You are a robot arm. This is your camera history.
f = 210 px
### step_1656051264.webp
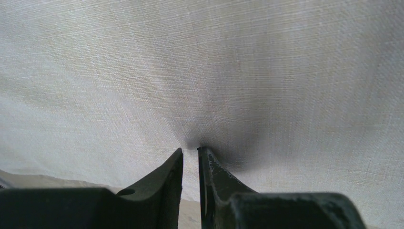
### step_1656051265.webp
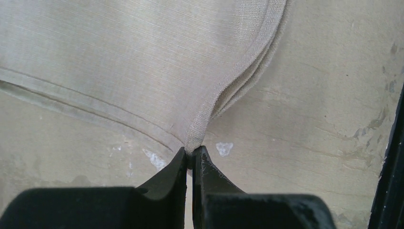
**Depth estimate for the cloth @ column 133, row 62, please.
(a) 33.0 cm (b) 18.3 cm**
(b) 18.3 cm

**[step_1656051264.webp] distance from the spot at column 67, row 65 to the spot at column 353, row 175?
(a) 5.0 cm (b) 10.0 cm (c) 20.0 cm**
(c) 20.0 cm

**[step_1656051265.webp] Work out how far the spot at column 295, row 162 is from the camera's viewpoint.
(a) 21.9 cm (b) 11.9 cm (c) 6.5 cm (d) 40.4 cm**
(a) 21.9 cm

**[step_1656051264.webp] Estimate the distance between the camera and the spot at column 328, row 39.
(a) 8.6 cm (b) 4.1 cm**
(a) 8.6 cm

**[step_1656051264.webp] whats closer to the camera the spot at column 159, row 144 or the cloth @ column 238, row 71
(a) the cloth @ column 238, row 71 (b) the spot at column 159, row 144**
(a) the cloth @ column 238, row 71

